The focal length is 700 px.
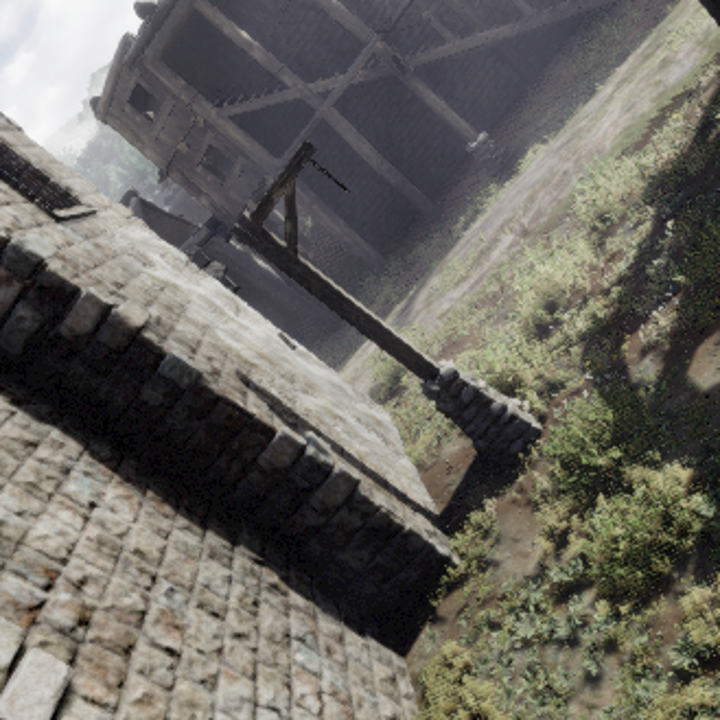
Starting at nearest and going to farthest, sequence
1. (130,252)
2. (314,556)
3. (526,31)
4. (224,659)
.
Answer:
(224,659) < (314,556) < (130,252) < (526,31)

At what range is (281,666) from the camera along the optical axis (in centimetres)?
671

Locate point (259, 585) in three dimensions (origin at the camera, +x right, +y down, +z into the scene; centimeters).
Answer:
(-117, 262, 775)

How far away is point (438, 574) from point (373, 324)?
11.8ft

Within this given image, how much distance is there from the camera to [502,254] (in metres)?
16.2

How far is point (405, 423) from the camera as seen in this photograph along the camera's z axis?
13843 mm

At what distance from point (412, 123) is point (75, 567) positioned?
22.1 m

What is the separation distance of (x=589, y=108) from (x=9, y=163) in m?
13.5

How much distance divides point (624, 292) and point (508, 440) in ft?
9.82

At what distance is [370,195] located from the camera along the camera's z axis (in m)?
25.7

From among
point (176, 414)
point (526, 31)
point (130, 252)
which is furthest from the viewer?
point (526, 31)

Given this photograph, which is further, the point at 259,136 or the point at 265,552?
the point at 259,136

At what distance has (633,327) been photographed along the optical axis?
428 inches

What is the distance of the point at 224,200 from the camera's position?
23.6 meters

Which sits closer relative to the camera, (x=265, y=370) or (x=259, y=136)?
(x=265, y=370)

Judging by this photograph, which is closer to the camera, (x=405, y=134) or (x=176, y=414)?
(x=176, y=414)

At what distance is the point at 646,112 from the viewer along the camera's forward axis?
50.1 feet

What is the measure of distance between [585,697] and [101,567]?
4.80 metres

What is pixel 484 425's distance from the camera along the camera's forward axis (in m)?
10.5

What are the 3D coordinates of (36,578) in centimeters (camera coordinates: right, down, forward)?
(-264, 179, 532)

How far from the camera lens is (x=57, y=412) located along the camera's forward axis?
7851 mm

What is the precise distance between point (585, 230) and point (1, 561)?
12200 mm

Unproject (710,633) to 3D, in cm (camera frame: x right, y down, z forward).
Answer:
(309, 246, 630)
